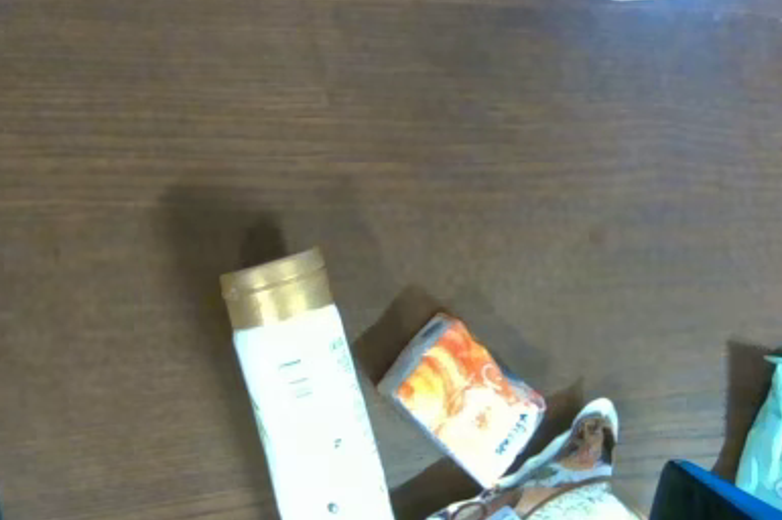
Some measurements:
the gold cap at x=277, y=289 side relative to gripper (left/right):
Left.
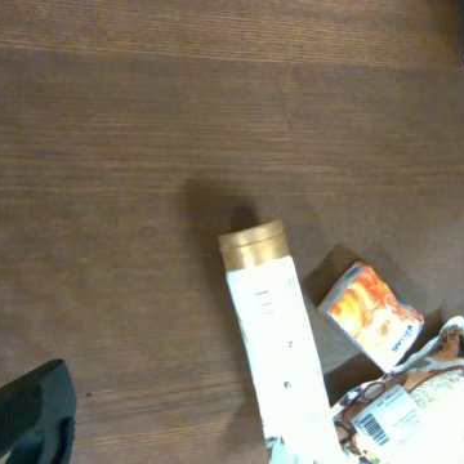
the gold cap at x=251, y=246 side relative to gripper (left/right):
Left.
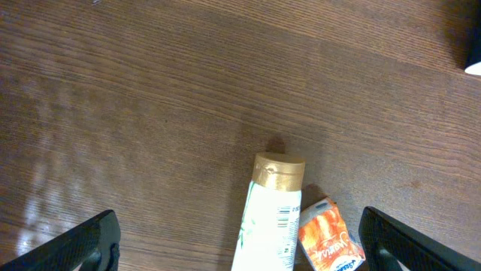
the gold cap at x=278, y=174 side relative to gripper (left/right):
Right.
